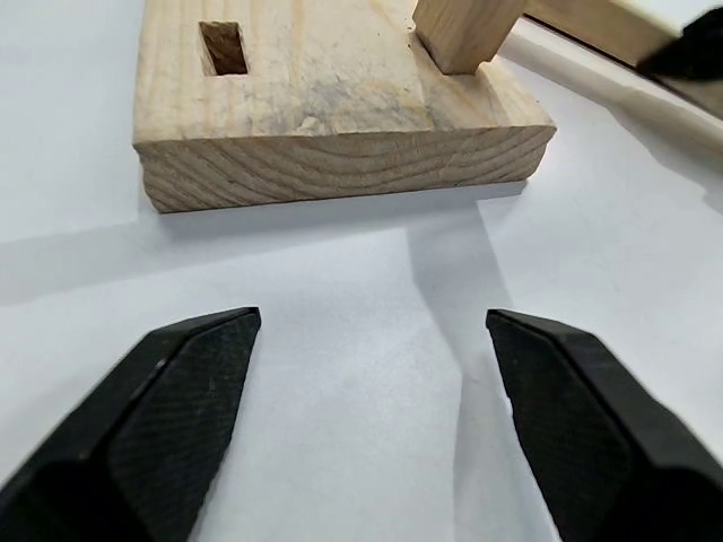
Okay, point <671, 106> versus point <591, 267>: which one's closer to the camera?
point <591, 267>
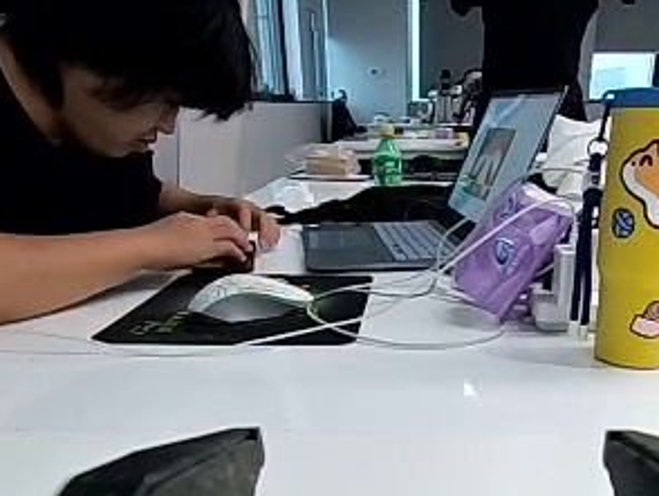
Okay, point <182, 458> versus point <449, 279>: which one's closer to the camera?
point <182, 458>
